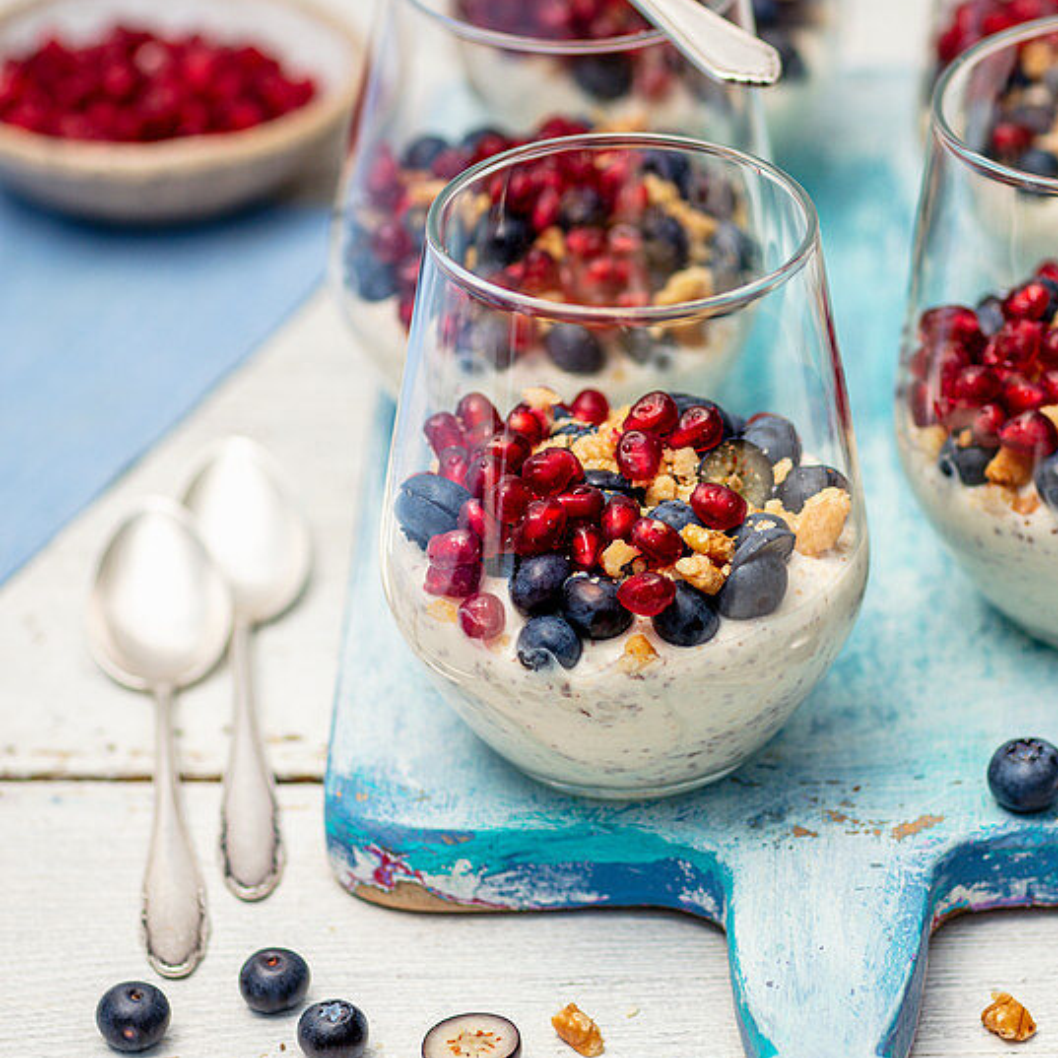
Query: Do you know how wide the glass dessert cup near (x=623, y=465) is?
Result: about 81 mm
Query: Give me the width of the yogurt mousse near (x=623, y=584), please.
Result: about 83 mm
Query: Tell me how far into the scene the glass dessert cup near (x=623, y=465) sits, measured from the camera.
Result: about 629 mm
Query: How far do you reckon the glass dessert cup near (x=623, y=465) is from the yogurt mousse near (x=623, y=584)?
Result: about 23 mm
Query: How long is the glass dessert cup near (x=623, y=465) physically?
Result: about 117 mm
